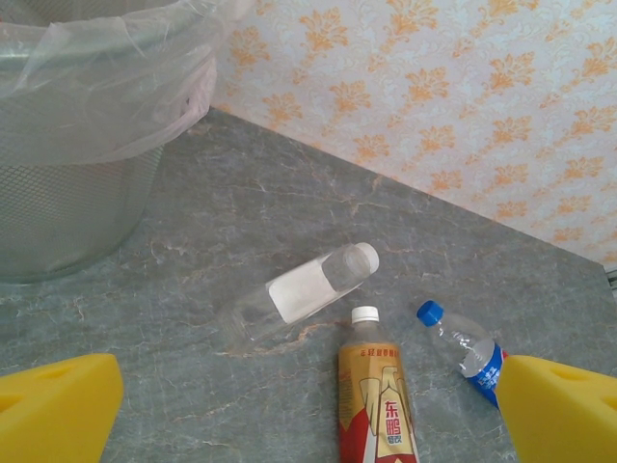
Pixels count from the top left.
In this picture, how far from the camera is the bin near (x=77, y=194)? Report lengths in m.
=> 0.237 meters.
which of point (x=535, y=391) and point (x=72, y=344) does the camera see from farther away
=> Point (x=72, y=344).
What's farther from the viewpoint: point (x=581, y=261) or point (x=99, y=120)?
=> Point (x=581, y=261).
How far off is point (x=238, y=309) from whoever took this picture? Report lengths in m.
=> 0.408 meters.
